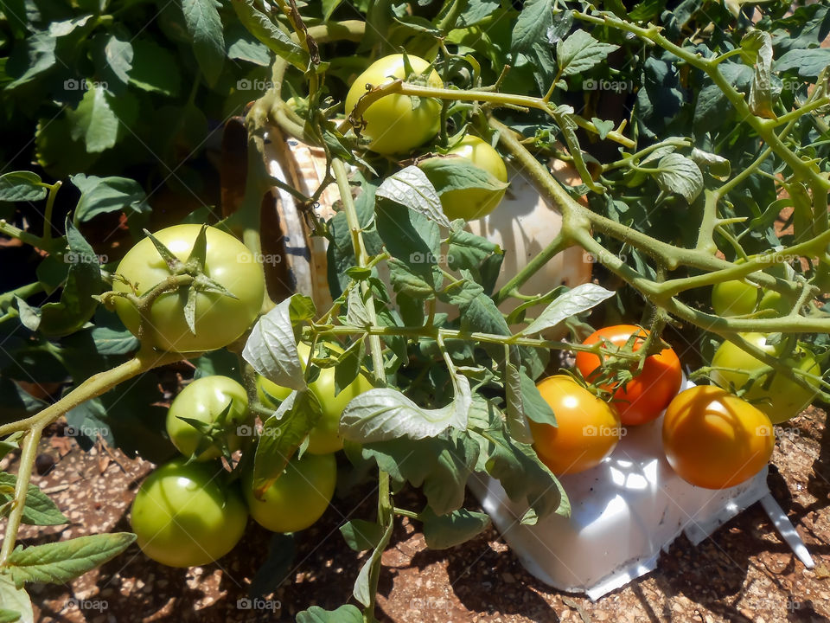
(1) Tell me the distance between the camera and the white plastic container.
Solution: 59.5 cm
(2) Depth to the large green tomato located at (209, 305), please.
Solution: 45.7 cm
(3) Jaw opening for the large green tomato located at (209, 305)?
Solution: 7.2 cm
